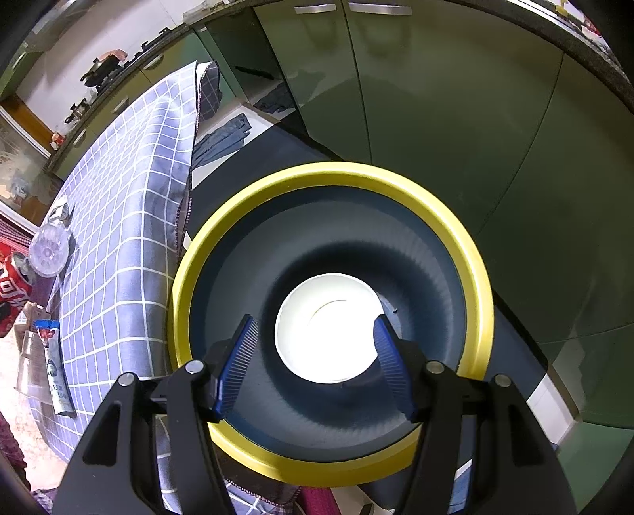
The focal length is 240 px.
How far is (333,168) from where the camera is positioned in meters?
0.179

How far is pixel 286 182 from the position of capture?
19.0 centimetres

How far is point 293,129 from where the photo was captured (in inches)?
47.11

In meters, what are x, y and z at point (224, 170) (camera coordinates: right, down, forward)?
(-0.494, -0.493, 1.221)

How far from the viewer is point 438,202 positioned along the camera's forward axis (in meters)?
0.147

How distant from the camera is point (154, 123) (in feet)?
0.786

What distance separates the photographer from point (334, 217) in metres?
0.205

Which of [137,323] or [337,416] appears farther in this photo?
[337,416]

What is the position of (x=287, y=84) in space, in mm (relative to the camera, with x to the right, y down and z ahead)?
(-103, -678, 762)

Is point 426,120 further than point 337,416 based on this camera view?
Yes

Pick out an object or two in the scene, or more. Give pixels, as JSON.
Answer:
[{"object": "white paper bowl", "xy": [329, 329]}]

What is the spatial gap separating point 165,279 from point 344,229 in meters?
0.158

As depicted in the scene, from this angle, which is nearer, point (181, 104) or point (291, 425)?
point (291, 425)

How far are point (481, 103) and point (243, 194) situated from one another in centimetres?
38.8

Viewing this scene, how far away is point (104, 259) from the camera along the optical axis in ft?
0.537

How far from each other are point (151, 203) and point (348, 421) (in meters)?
0.249

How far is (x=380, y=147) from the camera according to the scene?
25.20 inches

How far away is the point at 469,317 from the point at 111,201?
348 mm
